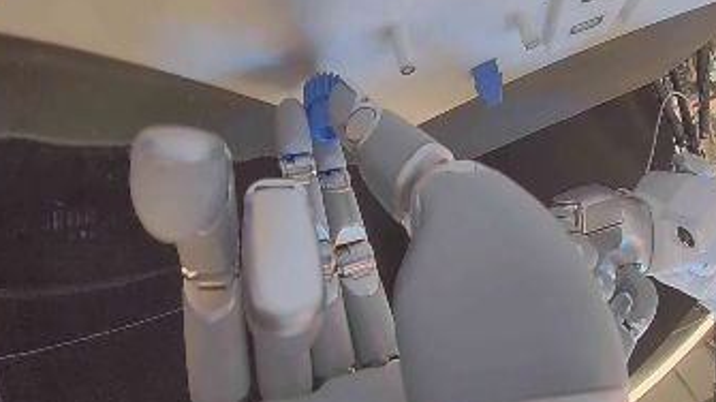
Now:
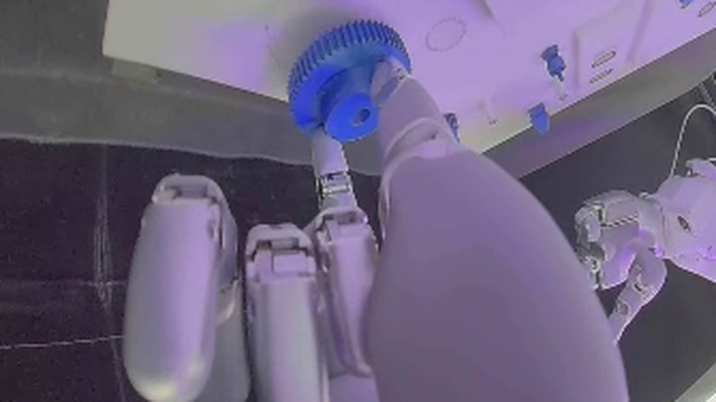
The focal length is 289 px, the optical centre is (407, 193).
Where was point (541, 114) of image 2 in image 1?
[492, 76]
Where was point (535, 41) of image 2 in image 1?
out of view
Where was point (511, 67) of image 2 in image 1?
out of view
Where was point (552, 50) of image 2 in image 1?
out of view
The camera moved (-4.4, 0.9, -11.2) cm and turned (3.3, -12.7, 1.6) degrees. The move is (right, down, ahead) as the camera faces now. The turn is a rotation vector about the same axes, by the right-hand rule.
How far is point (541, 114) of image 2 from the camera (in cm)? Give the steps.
Same point in image 1: (492, 76)
Lens distortion: too large to triangulate
Depth by eye ≈ 29.0 cm
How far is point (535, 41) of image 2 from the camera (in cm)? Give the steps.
Same point in image 1: out of view, so can't triangulate
Depth by eye ≈ 18.0 cm
